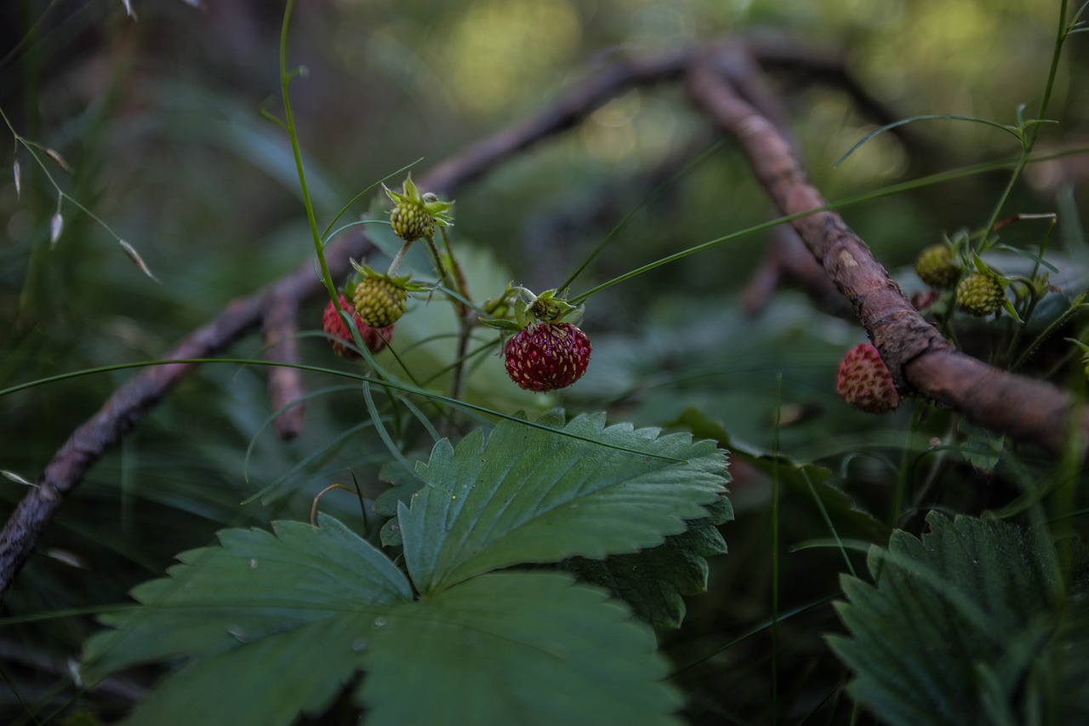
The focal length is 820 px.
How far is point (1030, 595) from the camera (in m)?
0.099
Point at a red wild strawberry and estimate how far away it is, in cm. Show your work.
Location: (547, 356)
Edges: (505, 363), (590, 348)
Size in the image = sqrt((590 - 505)^2 + (363 - 348)^2) = 86 px
Actual size ≈ 1.2 cm
Depth = focal length * actual size / size in the image = 820 * 1.2 / 86 = 11.4 cm
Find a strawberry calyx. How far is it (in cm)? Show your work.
Location: (416, 212)
Edges: (382, 187), (450, 225)
Size in the image = sqrt((450 - 382)^2 + (225 - 187)^2) = 78 px
Actual size ≈ 1.1 cm
Depth = focal length * actual size / size in the image = 820 * 1.1 / 78 = 11.6 cm
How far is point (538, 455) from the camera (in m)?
0.115
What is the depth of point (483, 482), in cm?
11.3
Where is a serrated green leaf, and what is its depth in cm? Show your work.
Location: (555, 496)
Edges: (401, 525), (724, 463)
Size in the image = sqrt((724 - 401)^2 + (525 - 463)^2) = 329 px
Actual size ≈ 4.4 cm
Depth = focal length * actual size / size in the image = 820 * 4.4 / 329 = 11.0 cm
